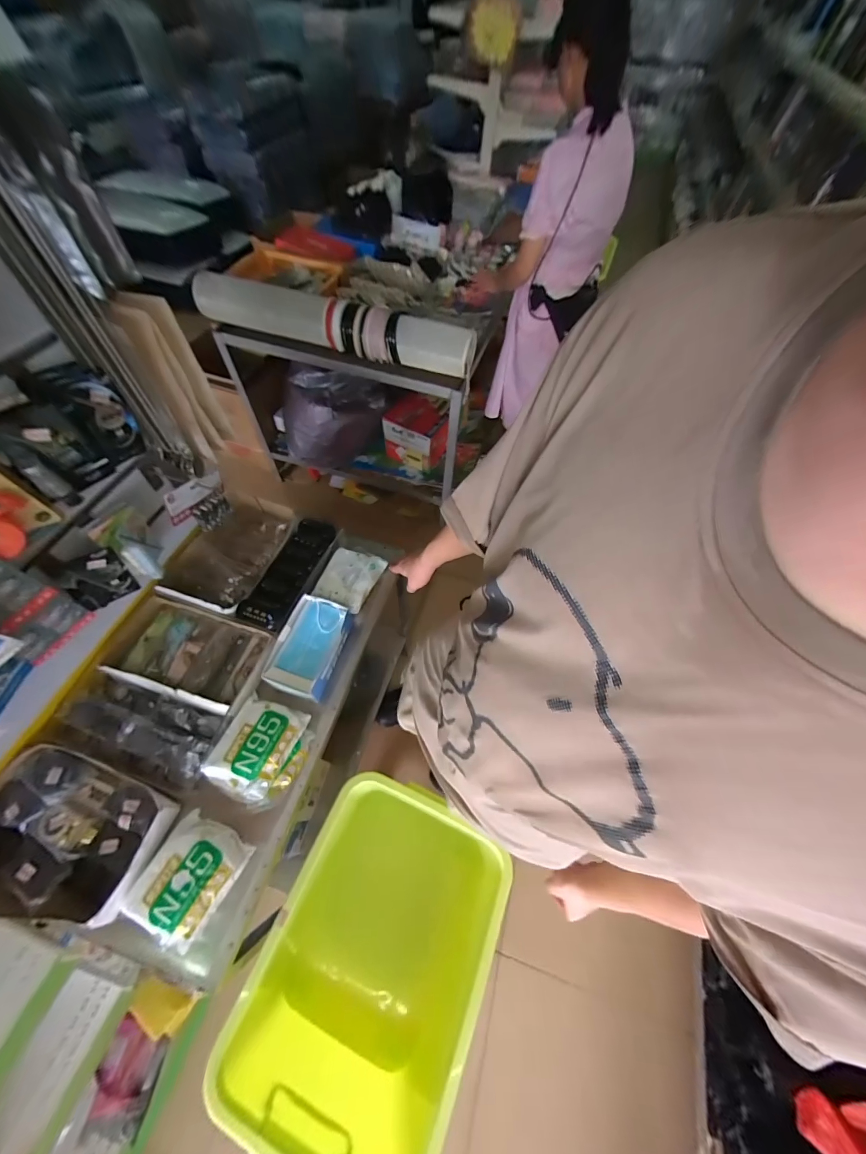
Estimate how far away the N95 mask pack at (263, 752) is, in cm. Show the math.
Edge pixels: (299, 710), (236, 801)
Physical span ≈ 19.2 cm
Span in pixels = √((299 - 236)² + (801 - 710)²) = 111 px
Focal length ≈ 370 px
Depth = focal length × physical span / span in pixels = 370 × 19.2 / 111 = 64.0 cm
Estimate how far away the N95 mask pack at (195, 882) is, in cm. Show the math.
Edge pixels: (225, 826), (149, 934)
Physical span ≈ 19.9 cm
Span in pixels = √((225 - 149)² + (934 - 826)²) = 132 px
Depth = focal length × physical span / span in pixels = 370 × 19.9 / 132 = 55.8 cm
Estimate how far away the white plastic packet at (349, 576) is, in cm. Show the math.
Edge pixels: (369, 553), (340, 606)
Physical span ≈ 13.5 cm
Span in pixels = √((369 - 340)² + (606 - 553)²) = 60 px
Depth = focal length × physical span / span in pixels = 370 × 13.5 / 60 = 83.2 cm
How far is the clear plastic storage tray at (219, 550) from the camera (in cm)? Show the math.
Edge pixels: (258, 505), (193, 600)
Physical span ≈ 25.7 cm
Span in pixels = √((258 - 193)² + (600 - 505)²) = 115 px
Depth = focal length × physical span / span in pixels = 370 × 25.7 / 115 = 82.7 cm
